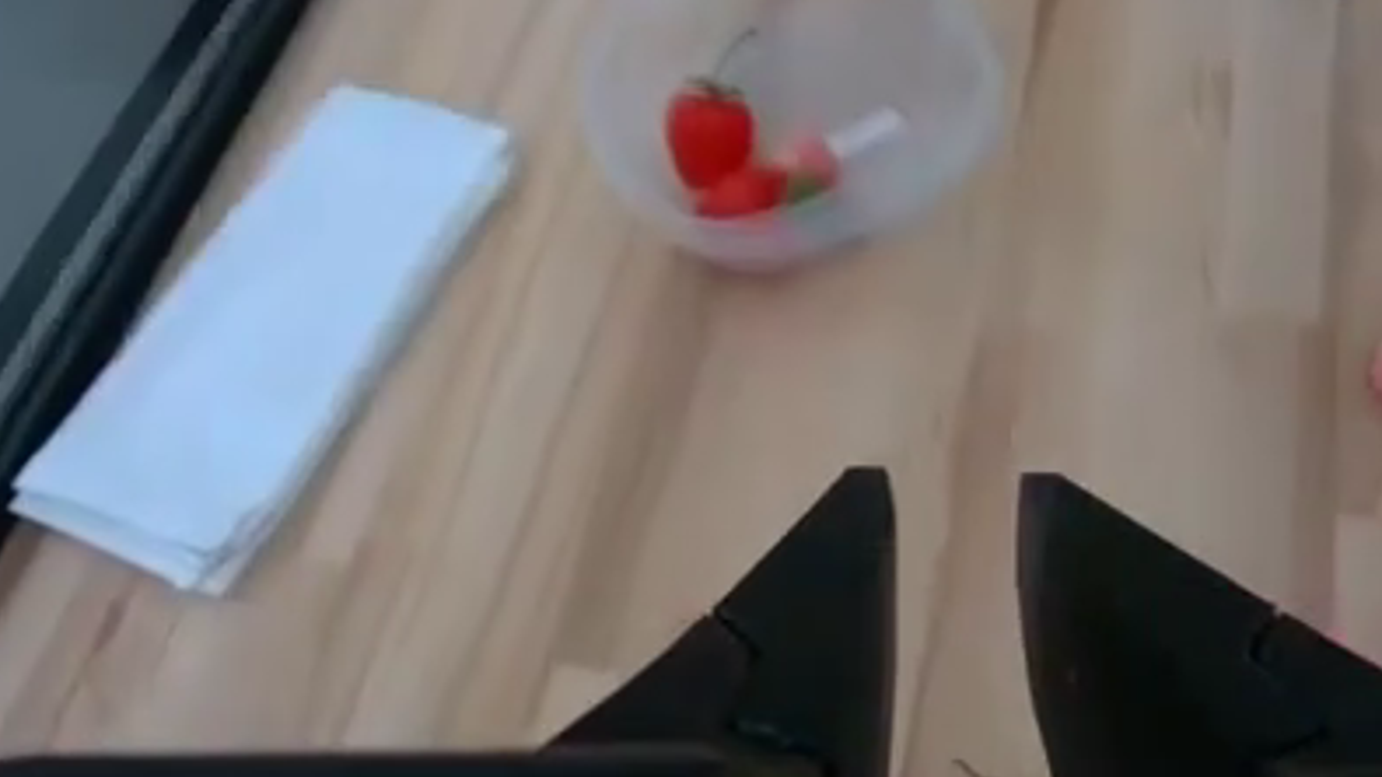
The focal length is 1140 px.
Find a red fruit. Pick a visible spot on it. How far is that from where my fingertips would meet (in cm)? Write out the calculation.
Where the fingertips would meet: pixel (955, 534), depth ≈ 11.0 cm
Red fruit: pixel (708, 117), depth ≈ 48.7 cm
Forward = object depth - fingertip depth = 48.7 - 11.0 = 37.7 cm
Right of the fingertips ≈ -7.1 cm
Down from the fingertips ≈ -11.3 cm
Distance = √(forward² + right² + down²) = √(37.7² + (-7.1)² + (-11.3)²) = 40.0 cm
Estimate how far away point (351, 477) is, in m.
0.464
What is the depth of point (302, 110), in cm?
56.8
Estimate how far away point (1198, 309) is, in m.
0.459
